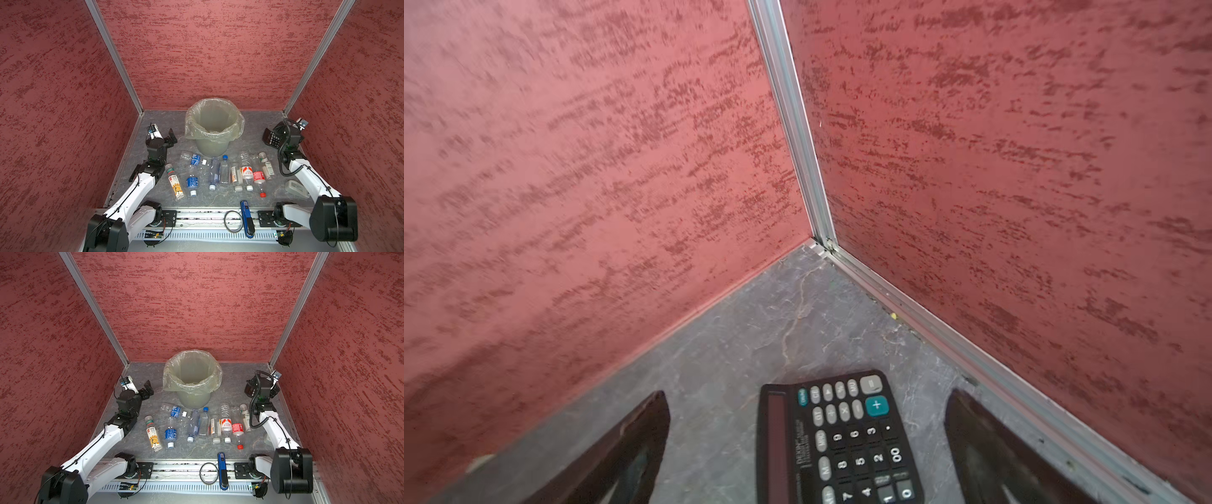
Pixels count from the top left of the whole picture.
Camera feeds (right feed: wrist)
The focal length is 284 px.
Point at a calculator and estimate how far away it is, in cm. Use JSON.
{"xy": [860, 436], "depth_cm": 27.9}
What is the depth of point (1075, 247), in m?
0.215
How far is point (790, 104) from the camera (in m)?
0.433
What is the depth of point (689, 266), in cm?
47.1
